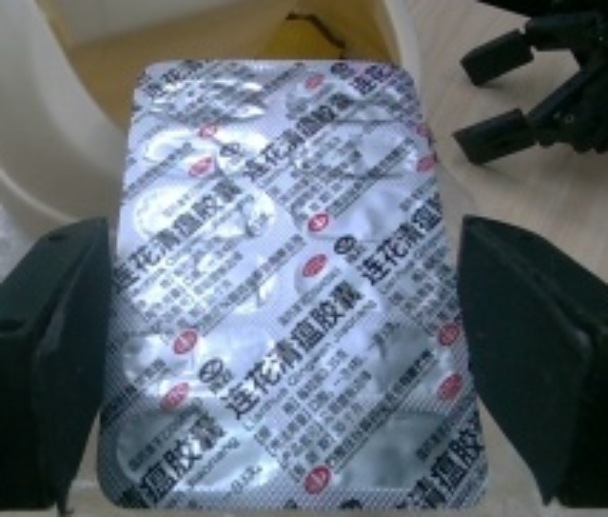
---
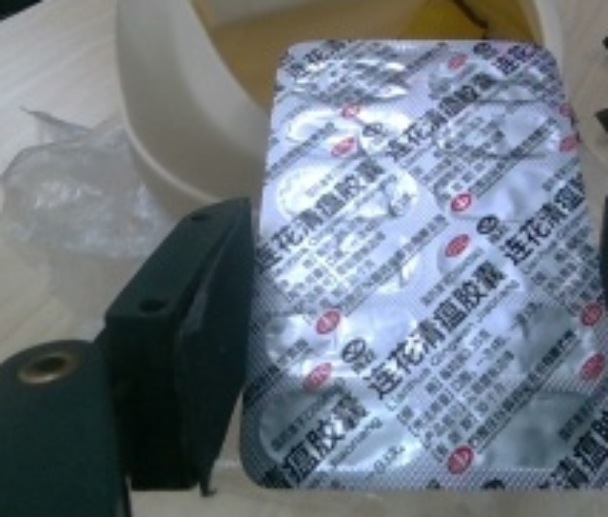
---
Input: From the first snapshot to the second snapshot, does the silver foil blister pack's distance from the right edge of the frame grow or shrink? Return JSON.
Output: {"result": "shrink"}
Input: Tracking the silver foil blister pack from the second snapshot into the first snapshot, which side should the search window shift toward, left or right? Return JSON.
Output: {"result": "left"}
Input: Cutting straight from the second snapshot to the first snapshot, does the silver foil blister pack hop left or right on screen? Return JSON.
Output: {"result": "left"}
